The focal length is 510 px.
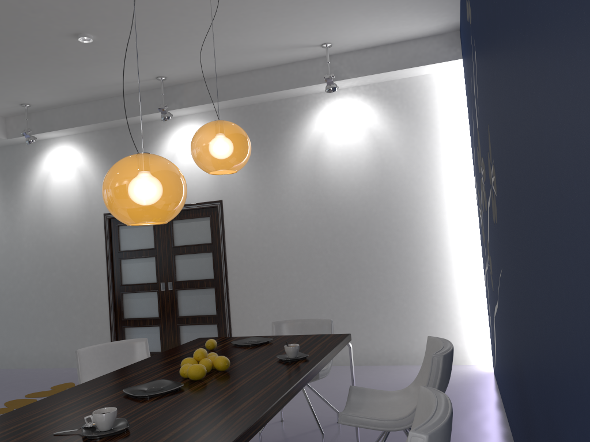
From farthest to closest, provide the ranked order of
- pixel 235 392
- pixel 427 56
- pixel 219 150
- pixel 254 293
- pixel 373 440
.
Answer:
pixel 254 293
pixel 427 56
pixel 373 440
pixel 219 150
pixel 235 392

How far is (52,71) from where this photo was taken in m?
5.52

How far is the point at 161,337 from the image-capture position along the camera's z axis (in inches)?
260

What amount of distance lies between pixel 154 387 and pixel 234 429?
0.77 meters

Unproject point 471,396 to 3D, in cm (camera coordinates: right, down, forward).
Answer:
(151, 150, 438)

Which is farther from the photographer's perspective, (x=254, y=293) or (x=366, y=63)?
(x=254, y=293)

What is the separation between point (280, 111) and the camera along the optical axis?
6181mm

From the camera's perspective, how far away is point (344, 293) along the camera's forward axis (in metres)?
5.87

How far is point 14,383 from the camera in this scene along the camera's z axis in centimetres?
632

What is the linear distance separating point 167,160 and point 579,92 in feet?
5.44

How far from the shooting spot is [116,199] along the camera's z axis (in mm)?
2089

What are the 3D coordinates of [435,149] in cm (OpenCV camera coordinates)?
(154, -78, 563)

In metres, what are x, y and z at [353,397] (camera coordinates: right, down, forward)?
(0.34, 1.02, 2.95)

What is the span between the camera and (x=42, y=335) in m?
7.13

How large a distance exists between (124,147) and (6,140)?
176 centimetres

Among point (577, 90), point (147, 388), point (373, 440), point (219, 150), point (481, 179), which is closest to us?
point (577, 90)

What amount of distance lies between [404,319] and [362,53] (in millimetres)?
2970

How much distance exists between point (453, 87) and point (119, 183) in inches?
176

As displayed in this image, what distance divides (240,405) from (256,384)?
1.00 feet

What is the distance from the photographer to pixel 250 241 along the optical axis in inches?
246

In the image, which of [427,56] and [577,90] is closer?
[577,90]

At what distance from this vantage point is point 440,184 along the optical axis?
5600mm

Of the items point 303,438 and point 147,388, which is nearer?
point 147,388
